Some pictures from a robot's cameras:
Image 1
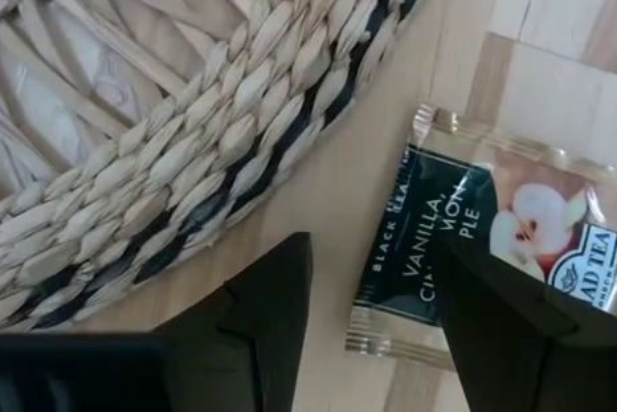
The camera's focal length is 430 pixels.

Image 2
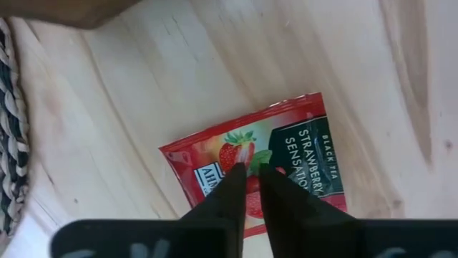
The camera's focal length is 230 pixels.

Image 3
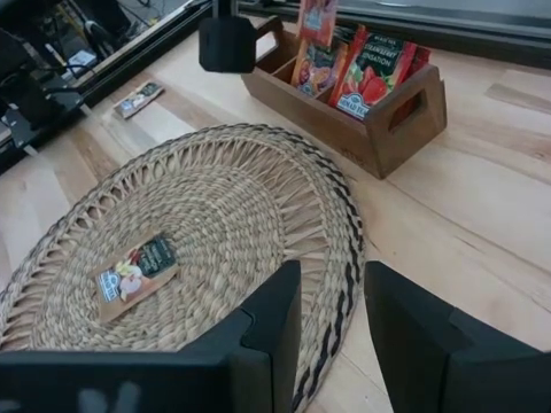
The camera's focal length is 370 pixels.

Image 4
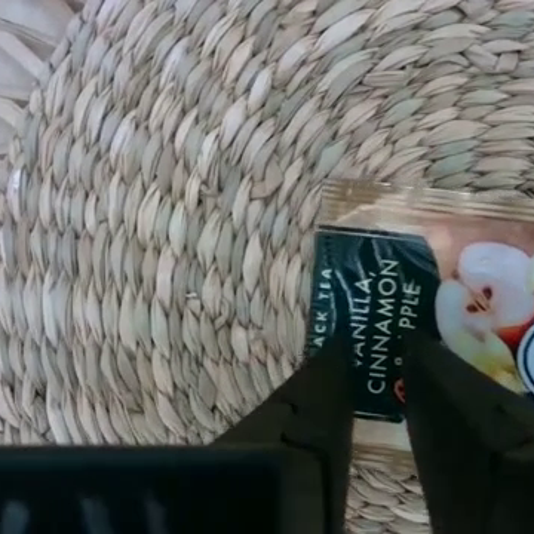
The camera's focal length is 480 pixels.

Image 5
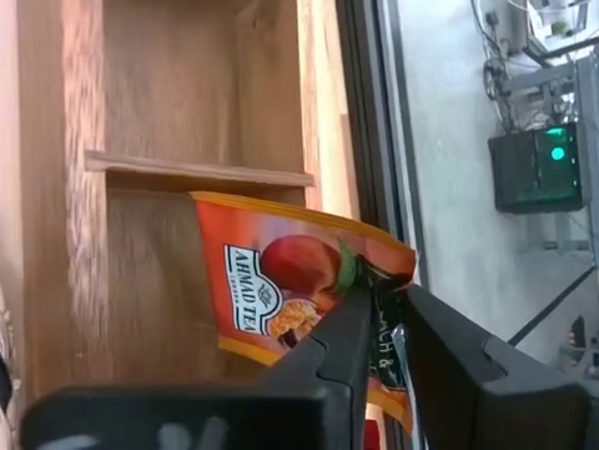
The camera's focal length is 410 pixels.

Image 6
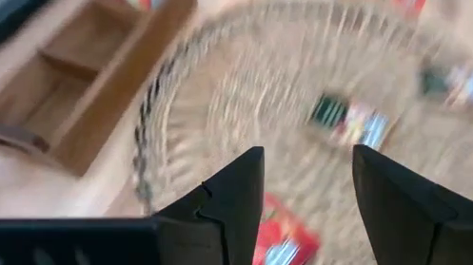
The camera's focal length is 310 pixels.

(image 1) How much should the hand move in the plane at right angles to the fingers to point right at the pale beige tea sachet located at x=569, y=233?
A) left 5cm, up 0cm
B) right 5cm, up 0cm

B) right 5cm, up 0cm

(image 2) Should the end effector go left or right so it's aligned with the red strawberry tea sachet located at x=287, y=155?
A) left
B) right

B) right

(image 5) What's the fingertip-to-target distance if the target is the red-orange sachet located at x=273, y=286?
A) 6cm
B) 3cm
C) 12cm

B) 3cm

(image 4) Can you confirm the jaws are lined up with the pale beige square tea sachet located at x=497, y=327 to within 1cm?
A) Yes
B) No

B) No

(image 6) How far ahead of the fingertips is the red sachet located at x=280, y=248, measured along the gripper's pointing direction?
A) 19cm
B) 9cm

B) 9cm

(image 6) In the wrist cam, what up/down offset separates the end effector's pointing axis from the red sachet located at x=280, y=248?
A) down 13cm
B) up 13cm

A) down 13cm

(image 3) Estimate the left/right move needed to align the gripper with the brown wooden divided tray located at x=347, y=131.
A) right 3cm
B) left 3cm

A) right 3cm

